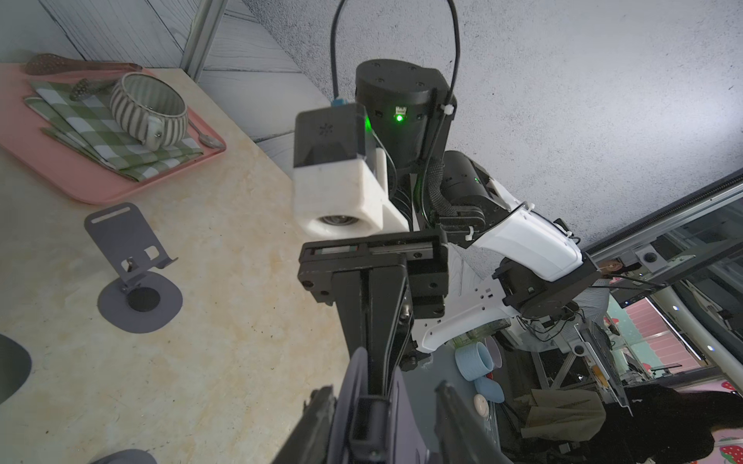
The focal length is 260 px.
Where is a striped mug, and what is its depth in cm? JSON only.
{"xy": [163, 123], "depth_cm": 42.7}
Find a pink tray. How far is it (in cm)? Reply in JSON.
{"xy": [83, 179], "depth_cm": 37.4}
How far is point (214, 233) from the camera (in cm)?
48.3
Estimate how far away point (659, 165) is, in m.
0.55
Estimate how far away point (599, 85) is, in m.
0.51
